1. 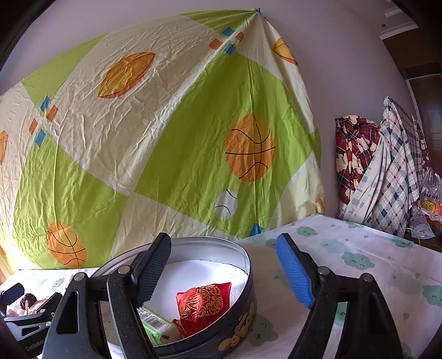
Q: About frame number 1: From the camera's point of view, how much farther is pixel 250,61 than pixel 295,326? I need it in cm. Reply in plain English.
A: Estimated 23.2 centimetres.
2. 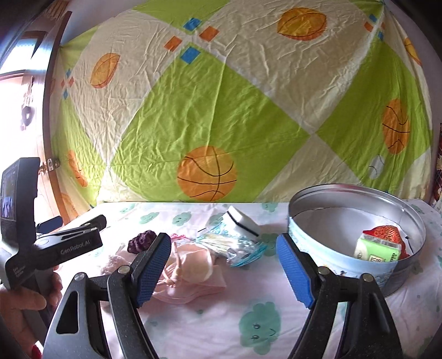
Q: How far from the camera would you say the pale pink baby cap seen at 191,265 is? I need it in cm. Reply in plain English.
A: The pale pink baby cap seen at 191,265 sits about 18.5 centimetres away.
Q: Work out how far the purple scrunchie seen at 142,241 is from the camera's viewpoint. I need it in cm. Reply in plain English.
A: It's roughly 24.5 centimetres from the lens.
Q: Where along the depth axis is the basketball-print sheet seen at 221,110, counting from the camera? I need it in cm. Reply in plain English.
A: 33.0 centimetres from the camera.
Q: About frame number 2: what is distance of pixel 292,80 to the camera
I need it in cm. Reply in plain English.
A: 28.1 centimetres from the camera.
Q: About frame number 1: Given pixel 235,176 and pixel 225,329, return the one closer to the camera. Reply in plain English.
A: Looks like pixel 225,329.
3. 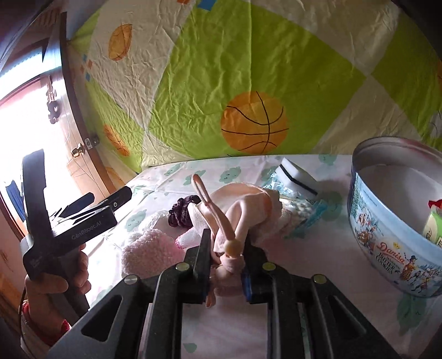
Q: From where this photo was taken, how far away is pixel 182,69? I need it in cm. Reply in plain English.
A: Roughly 29.3 centimetres from the viewpoint.
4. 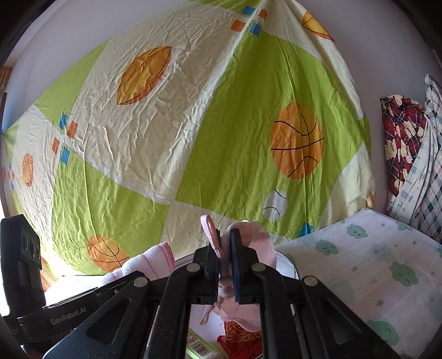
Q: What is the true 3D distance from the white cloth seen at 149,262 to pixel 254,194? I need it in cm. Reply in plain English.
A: Just about 25.9 centimetres.
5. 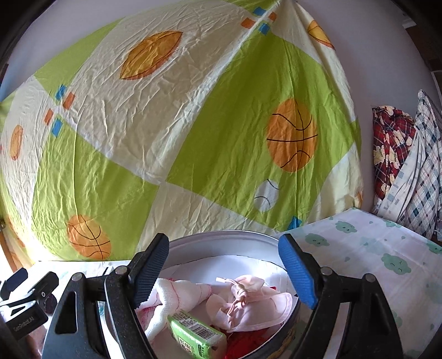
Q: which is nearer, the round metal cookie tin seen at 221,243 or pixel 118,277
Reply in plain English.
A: That's pixel 118,277.
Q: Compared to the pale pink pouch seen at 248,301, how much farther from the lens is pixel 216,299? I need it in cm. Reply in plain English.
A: Around 2.3 centimetres, I think.
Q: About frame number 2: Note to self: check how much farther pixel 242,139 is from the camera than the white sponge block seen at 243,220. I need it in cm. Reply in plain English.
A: Close to 8.2 centimetres.
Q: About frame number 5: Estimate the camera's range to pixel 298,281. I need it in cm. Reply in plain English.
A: Looks like 7.7 centimetres.
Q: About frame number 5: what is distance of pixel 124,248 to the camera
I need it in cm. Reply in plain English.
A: Depth: 35.6 centimetres.
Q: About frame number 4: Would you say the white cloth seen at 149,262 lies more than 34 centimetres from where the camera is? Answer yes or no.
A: No
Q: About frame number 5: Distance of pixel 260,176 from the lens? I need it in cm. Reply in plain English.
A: It's 35.6 centimetres away.
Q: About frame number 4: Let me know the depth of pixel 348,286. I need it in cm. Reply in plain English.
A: Around 18.1 centimetres.
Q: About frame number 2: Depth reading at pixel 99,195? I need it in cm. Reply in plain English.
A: I'd estimate 52.6 centimetres.
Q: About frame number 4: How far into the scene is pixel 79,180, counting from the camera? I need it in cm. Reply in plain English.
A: Estimated at 30.8 centimetres.
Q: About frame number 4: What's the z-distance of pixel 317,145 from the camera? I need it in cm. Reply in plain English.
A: 32.6 centimetres, roughly.
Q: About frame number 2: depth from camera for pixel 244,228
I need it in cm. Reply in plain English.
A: Roughly 26.9 centimetres from the viewpoint.
